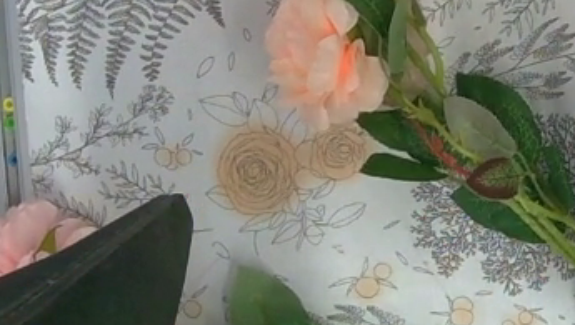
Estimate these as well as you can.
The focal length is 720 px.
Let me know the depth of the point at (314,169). That's 13.9 inches.
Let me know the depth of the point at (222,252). That's 14.5 inches.
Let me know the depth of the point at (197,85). That's 14.3 inches.
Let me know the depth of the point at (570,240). That's 12.1 inches.
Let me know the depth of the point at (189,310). That's 14.8 inches.
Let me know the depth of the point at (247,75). That's 14.0 inches.
